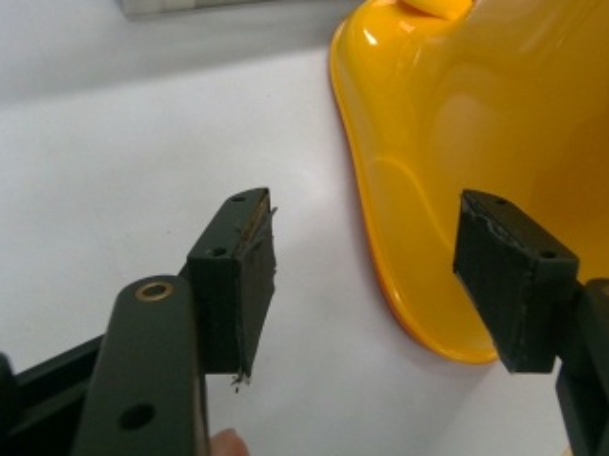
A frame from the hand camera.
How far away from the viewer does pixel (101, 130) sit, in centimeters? 17.5 cm
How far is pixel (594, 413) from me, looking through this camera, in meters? 0.063 m
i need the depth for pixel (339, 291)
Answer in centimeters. 16.5 cm
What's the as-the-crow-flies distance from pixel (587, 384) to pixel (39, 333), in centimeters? 14.7 cm
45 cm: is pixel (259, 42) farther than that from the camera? no
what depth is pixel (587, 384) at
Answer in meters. 0.067 m
